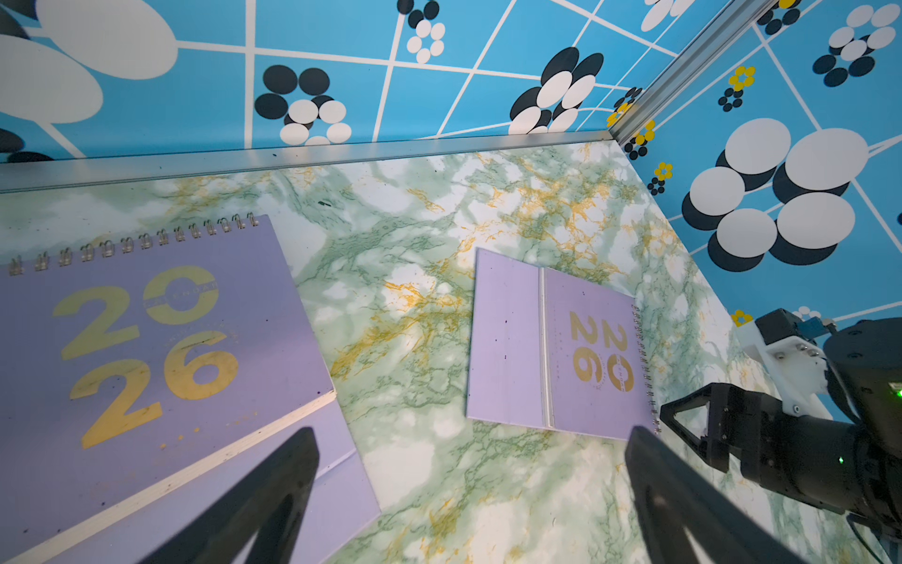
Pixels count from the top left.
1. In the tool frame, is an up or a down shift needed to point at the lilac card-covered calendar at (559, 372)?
down
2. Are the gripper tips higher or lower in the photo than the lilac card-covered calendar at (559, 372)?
lower
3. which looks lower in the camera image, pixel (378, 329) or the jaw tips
the jaw tips
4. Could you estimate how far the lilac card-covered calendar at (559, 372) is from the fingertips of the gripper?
9.5 in
